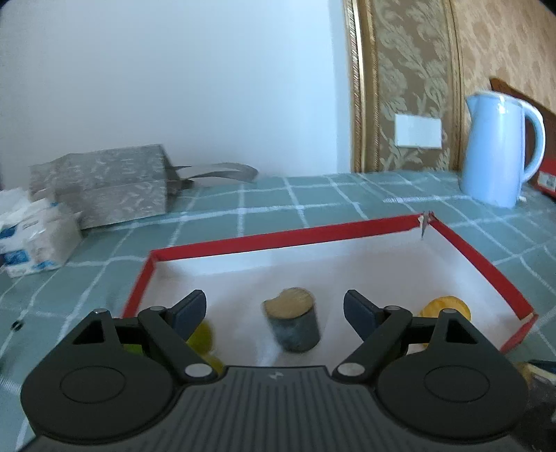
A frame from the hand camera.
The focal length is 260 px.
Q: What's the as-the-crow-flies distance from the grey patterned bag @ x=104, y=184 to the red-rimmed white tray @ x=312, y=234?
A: 14.1 in.
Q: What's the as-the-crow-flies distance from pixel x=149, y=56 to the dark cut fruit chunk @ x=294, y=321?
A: 29.2 in.
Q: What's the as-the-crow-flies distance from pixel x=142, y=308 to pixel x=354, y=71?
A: 25.5 in.
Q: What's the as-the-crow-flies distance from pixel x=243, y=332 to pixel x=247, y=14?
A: 29.2 in.
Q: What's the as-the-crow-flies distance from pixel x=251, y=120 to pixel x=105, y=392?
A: 27.5 in.
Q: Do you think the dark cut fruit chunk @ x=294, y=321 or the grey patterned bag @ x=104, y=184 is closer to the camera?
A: The dark cut fruit chunk.
